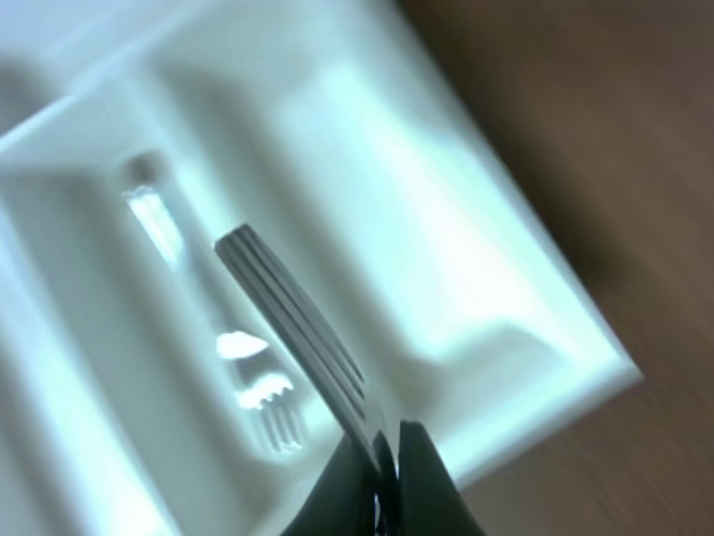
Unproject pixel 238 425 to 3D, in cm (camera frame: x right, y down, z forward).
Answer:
(-6.6, 8.9, 27.7)

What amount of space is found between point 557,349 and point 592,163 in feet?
0.373

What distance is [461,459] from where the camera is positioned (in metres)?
0.216

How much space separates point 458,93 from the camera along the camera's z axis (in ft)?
0.920

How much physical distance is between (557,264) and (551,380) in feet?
0.178

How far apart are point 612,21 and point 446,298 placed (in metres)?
0.191

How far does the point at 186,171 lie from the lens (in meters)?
0.294

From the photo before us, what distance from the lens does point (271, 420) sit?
0.903ft

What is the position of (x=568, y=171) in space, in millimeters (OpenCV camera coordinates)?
(122, -55, 269)

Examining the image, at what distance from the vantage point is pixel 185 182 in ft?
0.963

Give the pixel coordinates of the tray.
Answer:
(509, 283)

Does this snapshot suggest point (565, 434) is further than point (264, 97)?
No

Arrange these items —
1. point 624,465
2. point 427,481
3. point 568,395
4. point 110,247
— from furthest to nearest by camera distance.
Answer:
1. point 110,247
2. point 624,465
3. point 568,395
4. point 427,481

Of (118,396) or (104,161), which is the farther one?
(104,161)

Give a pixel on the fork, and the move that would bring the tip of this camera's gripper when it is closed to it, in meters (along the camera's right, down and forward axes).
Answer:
(262, 395), offset (-0.058, 0.038, 0.182)

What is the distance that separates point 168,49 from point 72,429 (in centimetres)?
22.0

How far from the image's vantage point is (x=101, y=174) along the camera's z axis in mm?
295

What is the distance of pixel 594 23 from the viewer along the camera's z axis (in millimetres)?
275

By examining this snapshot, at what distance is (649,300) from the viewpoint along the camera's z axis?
0.847 feet
